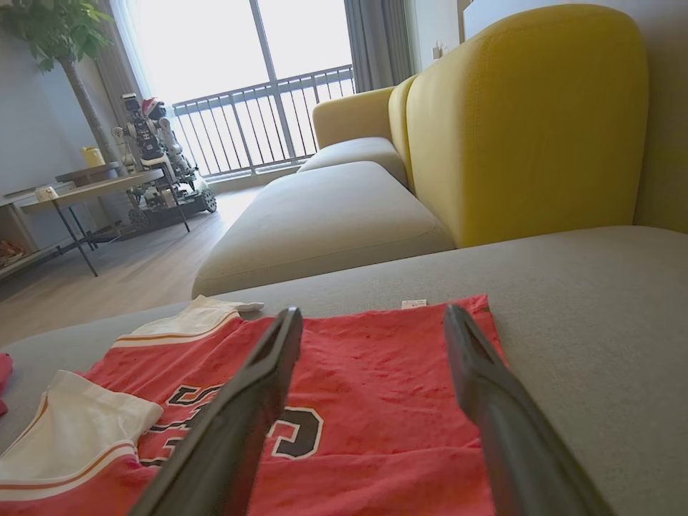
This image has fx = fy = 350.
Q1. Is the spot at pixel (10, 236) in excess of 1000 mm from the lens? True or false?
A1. true

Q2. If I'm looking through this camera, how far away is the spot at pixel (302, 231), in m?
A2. Estimated at 0.811 m.

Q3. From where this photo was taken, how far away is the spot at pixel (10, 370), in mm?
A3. 417 mm, roughly.

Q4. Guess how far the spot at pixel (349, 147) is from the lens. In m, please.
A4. 2.207 m or so.

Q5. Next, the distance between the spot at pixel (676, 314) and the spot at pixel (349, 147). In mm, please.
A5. 2070 mm or so.

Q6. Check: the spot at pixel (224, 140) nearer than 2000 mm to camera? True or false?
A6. false

